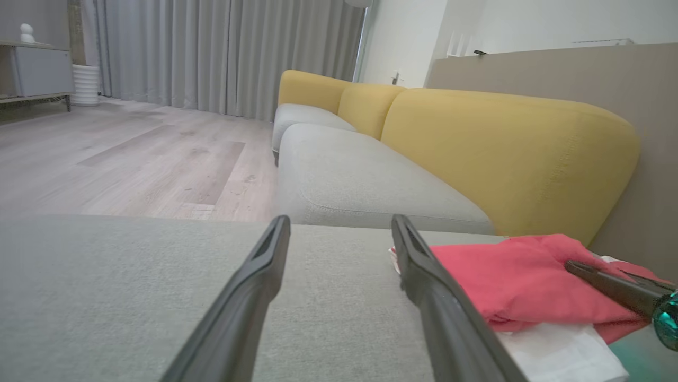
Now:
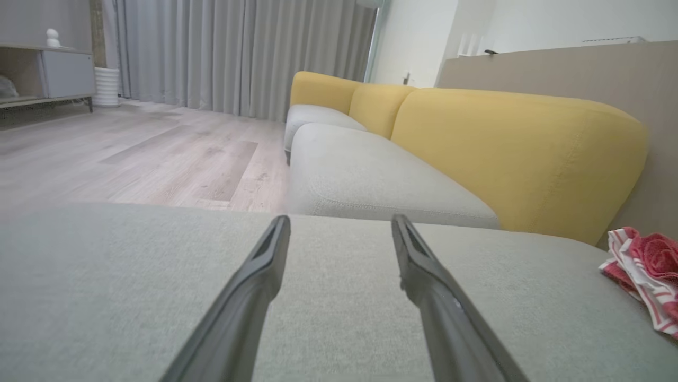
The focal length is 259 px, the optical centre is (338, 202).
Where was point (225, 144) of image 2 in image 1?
[210, 144]
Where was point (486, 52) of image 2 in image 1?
[475, 52]
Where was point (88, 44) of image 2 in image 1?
[66, 41]
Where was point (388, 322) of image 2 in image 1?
[388, 354]
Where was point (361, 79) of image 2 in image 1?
[350, 79]
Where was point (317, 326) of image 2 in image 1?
[309, 362]
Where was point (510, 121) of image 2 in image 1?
[502, 123]
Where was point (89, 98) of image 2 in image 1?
[66, 97]
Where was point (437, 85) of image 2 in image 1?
[427, 85]
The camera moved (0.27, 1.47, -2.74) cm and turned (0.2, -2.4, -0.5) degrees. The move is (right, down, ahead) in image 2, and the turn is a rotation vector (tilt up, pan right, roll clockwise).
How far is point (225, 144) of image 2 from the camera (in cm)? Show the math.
Match in image 1: (210, 144)
Lens distortion: small
Corrected for the turn = (210, 144) rotated by (-0.2, 2.4, 0.5) degrees = (224, 145)
Parallax in x = 224 − 225 = -1 px, too small to triangulate
Depth by eye ≈ 202.7 cm
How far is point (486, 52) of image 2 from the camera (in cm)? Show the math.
Match in image 1: (475, 52)
Lens distortion: small
Corrected for the turn = (475, 52) rotated by (-0.2, 2.4, 0.5) degrees = (490, 51)
Parallax in x = 490 − 486 = 4 px, too small to triangulate
Depth by eye ≈ 133.5 cm
